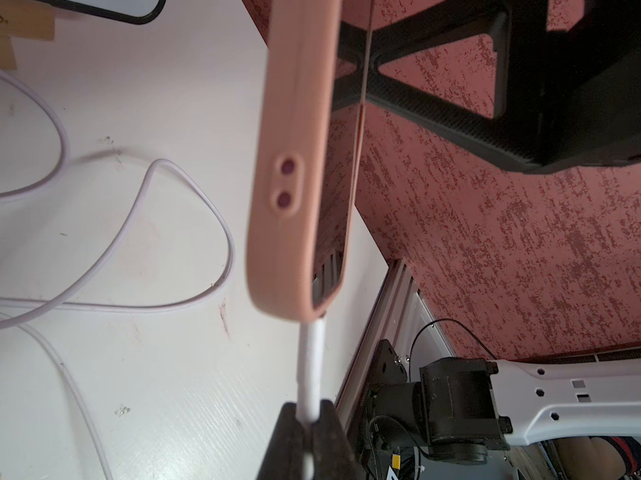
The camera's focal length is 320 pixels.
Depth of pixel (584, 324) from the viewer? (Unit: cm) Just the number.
58.1
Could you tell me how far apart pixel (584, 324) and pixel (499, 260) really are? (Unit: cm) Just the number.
17.6
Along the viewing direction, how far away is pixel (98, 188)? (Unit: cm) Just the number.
23.5
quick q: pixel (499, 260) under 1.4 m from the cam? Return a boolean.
true
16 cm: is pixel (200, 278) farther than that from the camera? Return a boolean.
true
